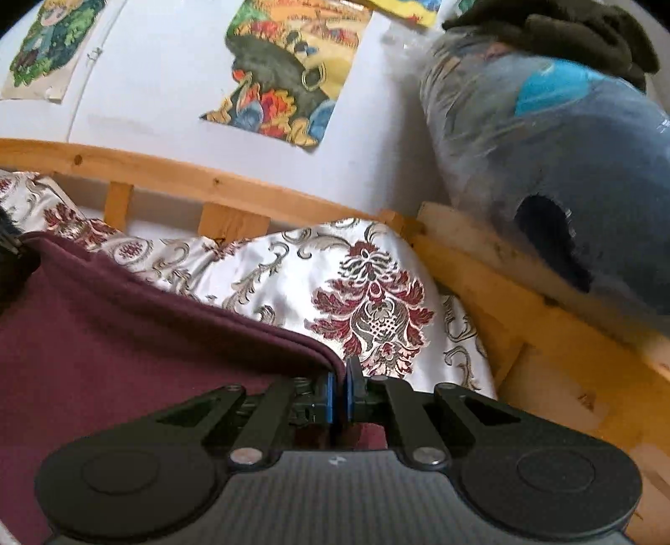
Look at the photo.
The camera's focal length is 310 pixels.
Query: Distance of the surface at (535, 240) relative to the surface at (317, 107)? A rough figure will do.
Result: 18 inches
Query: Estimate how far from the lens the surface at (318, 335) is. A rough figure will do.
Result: 13 inches
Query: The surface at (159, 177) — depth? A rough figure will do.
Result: 17 inches
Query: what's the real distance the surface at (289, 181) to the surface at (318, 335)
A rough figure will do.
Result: 14 inches
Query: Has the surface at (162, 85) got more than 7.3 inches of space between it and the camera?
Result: yes
